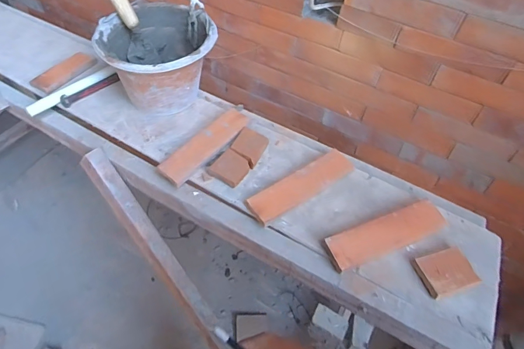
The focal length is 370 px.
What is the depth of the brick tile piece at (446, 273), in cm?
60.1
